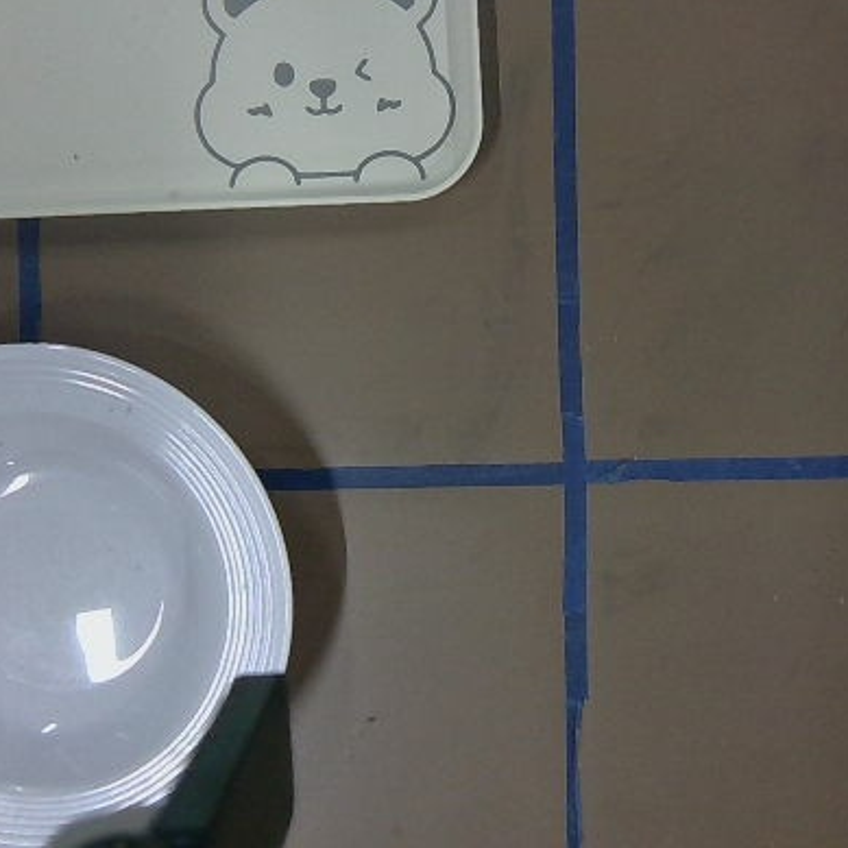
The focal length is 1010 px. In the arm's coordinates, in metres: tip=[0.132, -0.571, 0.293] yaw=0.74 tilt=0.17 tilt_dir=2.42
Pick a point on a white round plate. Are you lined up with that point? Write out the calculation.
White round plate: at (55, 565)
Going straight down, the gripper lands at: (560, 490)
Gap right in the picture ≈ -0.226 m
Gap up in the picture ≈ -0.028 m
Picture right, in the arm's axes = (cos(yaw), sin(yaw)) = (cos(0.74), sin(0.74)) = (0.738, 0.674)
Picture up, in the arm's axes = (-sin(yaw), cos(yaw)) = (-0.674, 0.738)
Move = gap right · picture right + gap up · picture up = -0.226 · (0.738, 0.674) + (-0.028) · (-0.674, 0.738) = (-0.148, -0.173) m
Goal = tip + move = (0.132, -0.571) + (-0.148, -0.173) = (-0.016, -0.744) m
Distance to move = √((-0.148)² + (-0.173)²) = 0.228 m
Lined up (within 0.02 m)? 0.228 ≥ 0.02, so no
